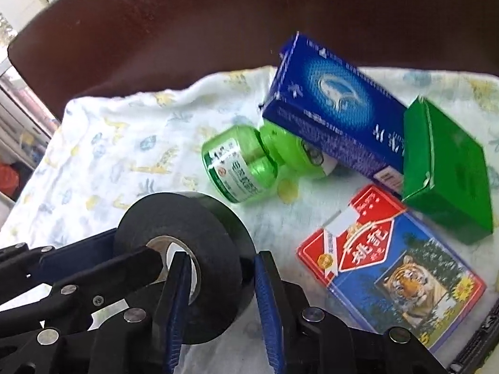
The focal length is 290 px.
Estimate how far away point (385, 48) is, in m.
0.17
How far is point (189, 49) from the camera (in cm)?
23.6
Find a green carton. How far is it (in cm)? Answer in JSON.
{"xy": [445, 163], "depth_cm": 10.2}
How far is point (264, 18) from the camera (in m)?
0.19
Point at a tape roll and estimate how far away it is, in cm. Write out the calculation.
Position in the image: (195, 223)
Edge pixels: (147, 196), (238, 315)
Apparent size = sqrt((238 - 147)**2 + (315 - 196)**2) = 150 px
Real size ~ 6.6 cm
Depth = focal length * real size / apparent size = 290 * 6.6 / 150 = 12.8 cm
